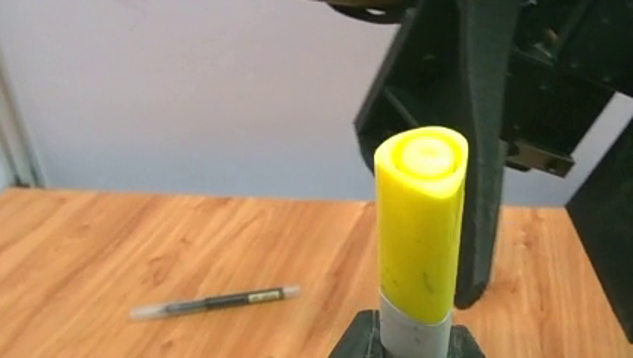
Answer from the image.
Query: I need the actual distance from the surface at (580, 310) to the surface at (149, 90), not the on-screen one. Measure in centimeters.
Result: 55.7
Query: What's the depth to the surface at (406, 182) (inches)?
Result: 3.1
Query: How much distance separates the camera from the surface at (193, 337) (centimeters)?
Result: 53.6
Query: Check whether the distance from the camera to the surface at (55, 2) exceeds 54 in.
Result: no
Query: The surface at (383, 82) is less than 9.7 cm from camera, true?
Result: no
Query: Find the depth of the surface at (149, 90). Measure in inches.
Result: 32.4
